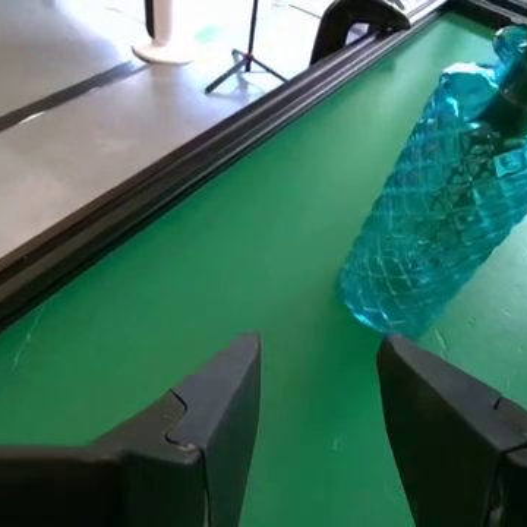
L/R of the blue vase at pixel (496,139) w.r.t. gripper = right
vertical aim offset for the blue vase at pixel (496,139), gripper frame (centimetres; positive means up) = 4.3
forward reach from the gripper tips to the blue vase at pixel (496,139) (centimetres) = 5.9
